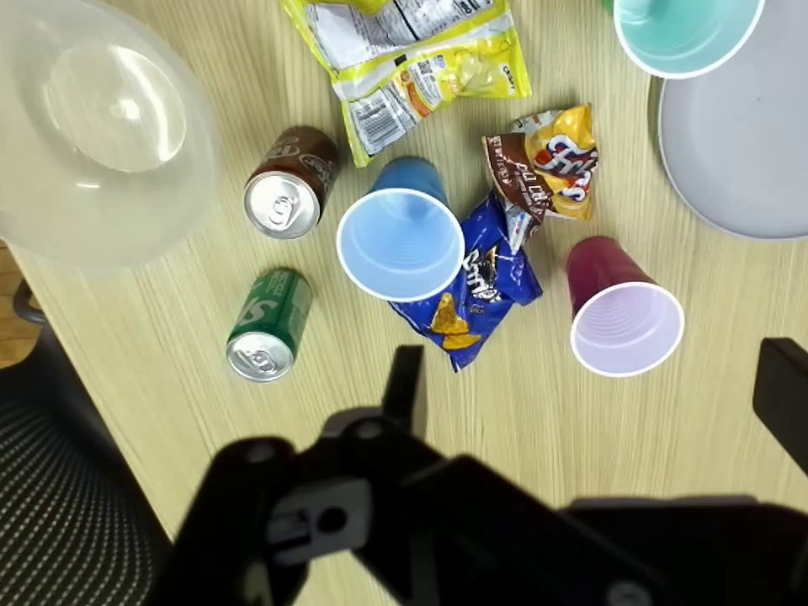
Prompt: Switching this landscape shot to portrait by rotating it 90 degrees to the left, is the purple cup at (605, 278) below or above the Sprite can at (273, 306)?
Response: above

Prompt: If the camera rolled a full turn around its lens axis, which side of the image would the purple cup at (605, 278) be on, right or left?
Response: right

